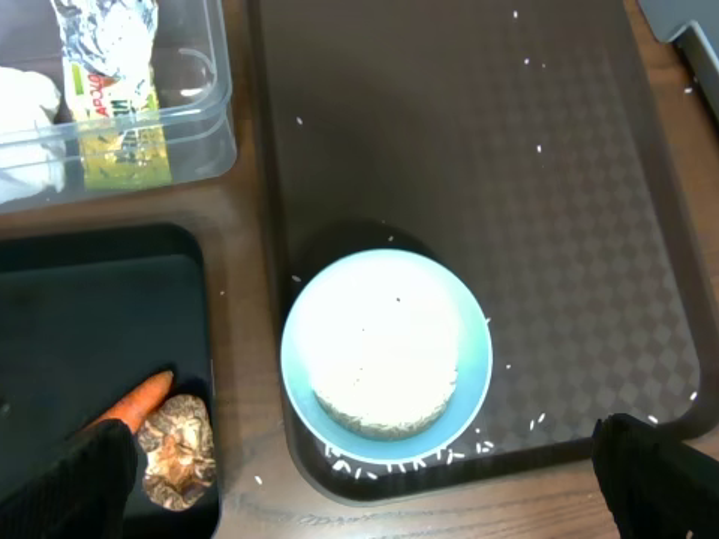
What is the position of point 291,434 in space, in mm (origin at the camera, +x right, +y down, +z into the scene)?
(-42, 103, 303)

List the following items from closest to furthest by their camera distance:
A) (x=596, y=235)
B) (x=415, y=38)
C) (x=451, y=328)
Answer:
(x=451, y=328) < (x=596, y=235) < (x=415, y=38)

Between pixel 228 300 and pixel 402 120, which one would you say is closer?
pixel 228 300

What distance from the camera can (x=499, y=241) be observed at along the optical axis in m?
0.34

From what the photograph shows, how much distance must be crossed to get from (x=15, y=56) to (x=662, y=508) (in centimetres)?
43.5

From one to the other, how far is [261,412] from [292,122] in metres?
0.20

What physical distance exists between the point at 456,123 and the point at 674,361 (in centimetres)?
22.8

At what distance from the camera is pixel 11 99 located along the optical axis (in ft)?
1.05

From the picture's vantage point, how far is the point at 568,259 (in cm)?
34.2

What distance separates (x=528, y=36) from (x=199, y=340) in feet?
1.11

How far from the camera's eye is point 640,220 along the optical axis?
0.35m

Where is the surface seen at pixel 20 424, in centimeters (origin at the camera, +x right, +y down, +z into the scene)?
(-20.4, 9.3, 29.2)

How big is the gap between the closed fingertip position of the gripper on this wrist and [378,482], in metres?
0.23

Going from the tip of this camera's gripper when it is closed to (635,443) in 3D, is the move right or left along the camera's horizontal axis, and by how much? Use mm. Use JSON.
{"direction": "right", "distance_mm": 47}

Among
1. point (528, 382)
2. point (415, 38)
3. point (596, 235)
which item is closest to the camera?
point (528, 382)

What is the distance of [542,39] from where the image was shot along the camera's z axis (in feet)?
1.26

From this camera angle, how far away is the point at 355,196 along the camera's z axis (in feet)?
1.12

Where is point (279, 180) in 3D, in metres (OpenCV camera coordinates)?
(-0.056, -0.062, 0.340)

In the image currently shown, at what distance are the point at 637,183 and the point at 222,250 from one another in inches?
12.09

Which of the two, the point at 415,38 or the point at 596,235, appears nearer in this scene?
the point at 596,235

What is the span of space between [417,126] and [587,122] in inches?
5.26

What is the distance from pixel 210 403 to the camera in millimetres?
295

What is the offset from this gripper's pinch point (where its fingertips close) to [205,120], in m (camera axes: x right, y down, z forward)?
(-0.083, -0.114, 0.167)

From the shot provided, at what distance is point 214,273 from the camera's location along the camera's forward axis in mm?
325

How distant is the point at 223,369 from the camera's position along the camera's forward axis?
1.021 ft

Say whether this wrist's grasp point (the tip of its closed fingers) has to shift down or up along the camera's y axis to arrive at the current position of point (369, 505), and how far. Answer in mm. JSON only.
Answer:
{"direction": "down", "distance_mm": 108}

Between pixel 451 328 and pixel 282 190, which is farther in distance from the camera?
pixel 282 190
